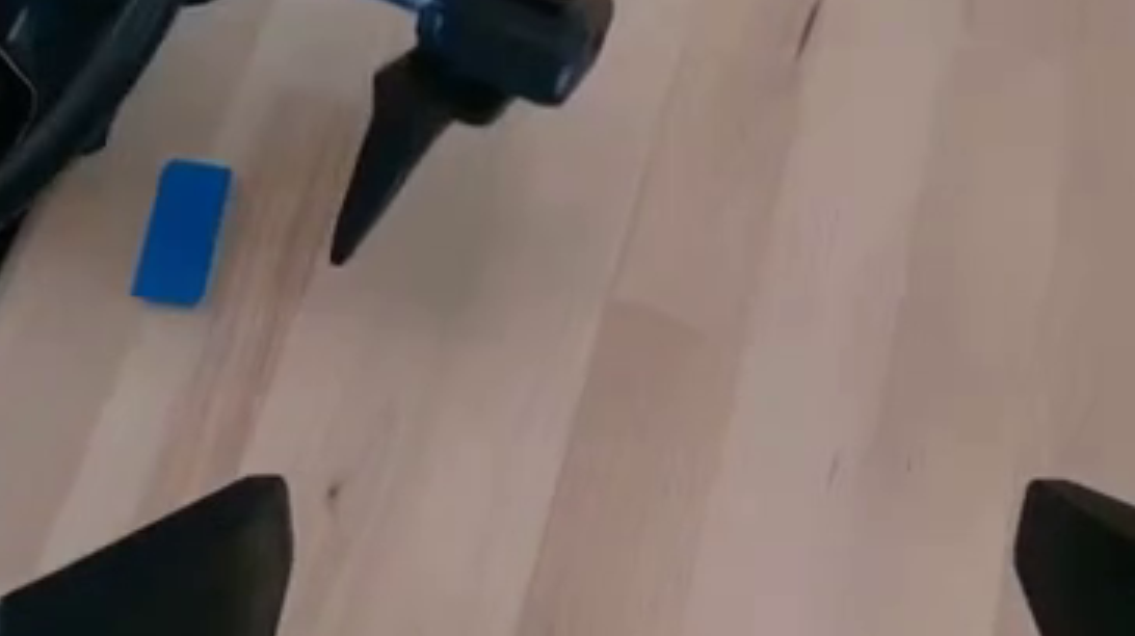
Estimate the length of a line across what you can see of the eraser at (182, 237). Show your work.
True size ≈ 5.0 cm
Edges: (165, 305), (202, 163)
Size in pixels = √((202 - 165)² + (305 - 163)²) = 147 px
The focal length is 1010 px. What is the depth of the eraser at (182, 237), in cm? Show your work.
Distance from the camera = focal length × true size / size in pixels = 1010 × 5.0 / 147 = 34.4 cm
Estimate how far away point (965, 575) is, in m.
0.314
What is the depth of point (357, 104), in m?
0.348
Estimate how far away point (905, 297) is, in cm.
34.0
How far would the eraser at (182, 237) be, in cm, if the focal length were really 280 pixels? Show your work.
Distance from the camera = focal length × true size / size in pixels = 280 × 5.0 / 147 = 9.5 cm
